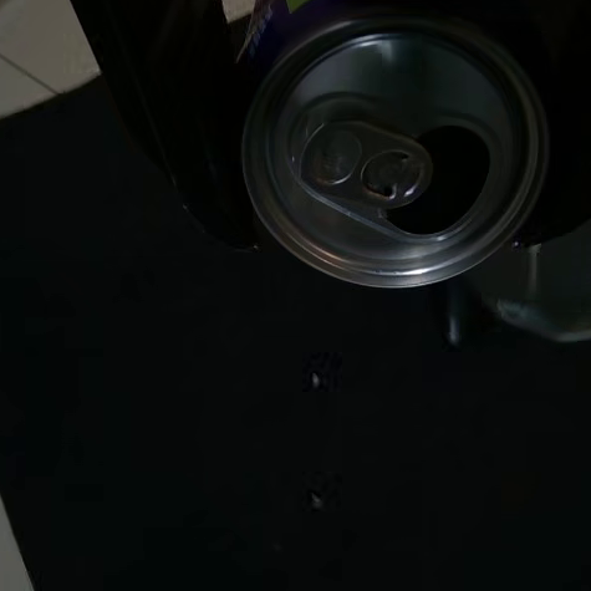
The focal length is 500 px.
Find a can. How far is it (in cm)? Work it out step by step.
Pixel: (396, 143)
Edge pixels: (243, 140), (546, 140)
Apparent size = 546 - 243 = 303 px
Physical size ≈ 4.8 cm
Depth = focal length · physical size / apparent size = 500 · 4.8 / 303 = 7.9 cm
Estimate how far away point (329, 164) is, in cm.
8.0
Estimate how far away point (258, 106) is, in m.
0.076
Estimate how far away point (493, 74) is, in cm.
7.2
